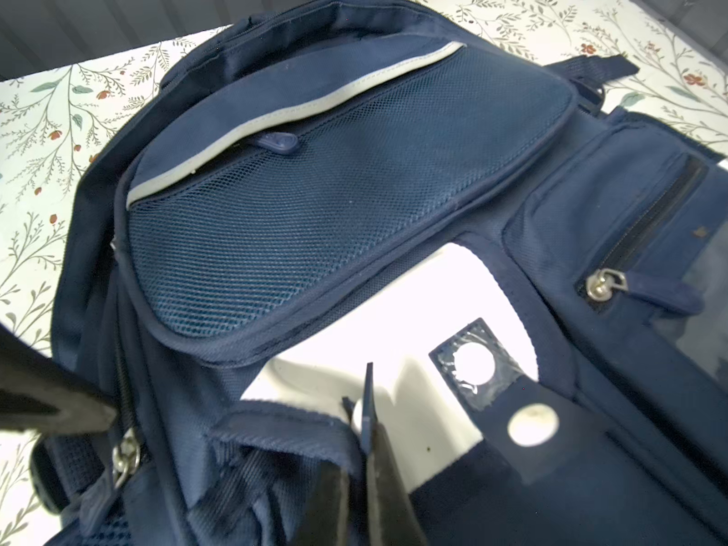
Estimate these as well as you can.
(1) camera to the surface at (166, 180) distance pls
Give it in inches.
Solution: About 5.6 inches
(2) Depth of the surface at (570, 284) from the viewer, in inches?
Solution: About 4.8 inches
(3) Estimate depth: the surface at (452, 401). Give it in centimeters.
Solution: About 11.2 centimeters
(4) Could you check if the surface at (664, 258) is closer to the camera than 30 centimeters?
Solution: Yep
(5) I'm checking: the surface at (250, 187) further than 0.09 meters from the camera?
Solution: Yep
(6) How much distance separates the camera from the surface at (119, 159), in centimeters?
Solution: About 15.2 centimeters
